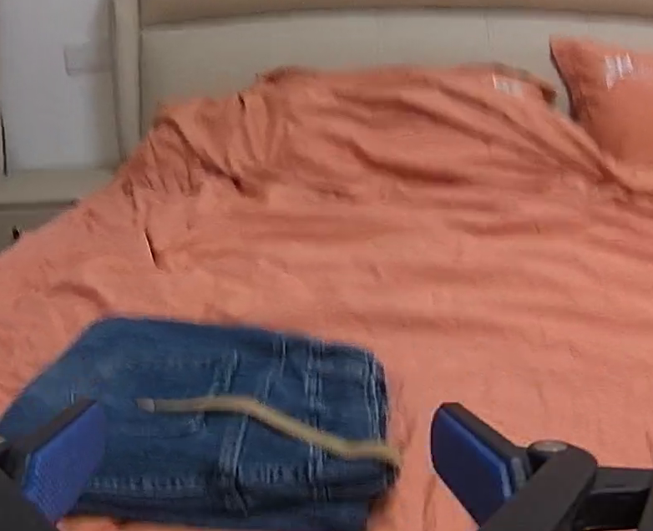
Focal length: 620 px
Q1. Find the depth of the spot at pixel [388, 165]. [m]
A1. 1.190 m.

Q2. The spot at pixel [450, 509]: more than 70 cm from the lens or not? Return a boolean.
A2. False

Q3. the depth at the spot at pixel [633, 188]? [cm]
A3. 110.8 cm.

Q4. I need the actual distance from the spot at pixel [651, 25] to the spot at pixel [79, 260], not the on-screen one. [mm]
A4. 1504 mm.

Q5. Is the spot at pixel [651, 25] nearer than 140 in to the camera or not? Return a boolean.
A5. True

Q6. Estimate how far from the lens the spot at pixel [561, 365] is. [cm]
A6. 60.1 cm.

